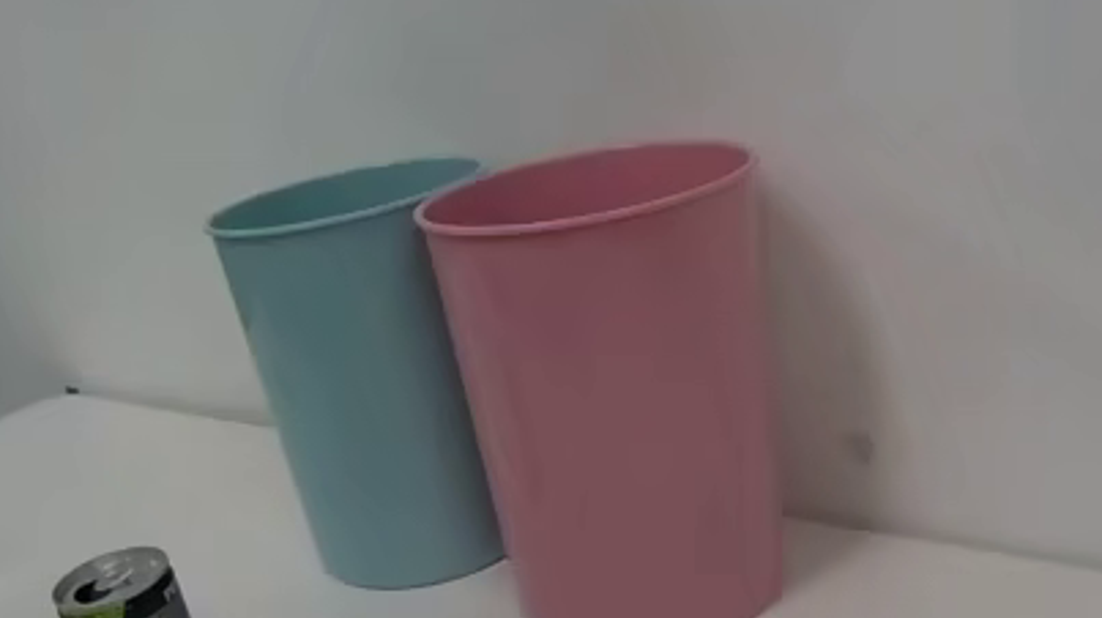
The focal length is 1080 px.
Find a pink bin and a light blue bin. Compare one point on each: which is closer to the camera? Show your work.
Pink bin: at (611, 354), depth ≈ 47.0 cm
Light blue bin: at (343, 313), depth ≈ 56.2 cm
Compare the depths: 47.0 < 56.2
Answer: pink bin
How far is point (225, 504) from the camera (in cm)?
79.9
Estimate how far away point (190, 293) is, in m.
0.935
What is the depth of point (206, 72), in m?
0.794
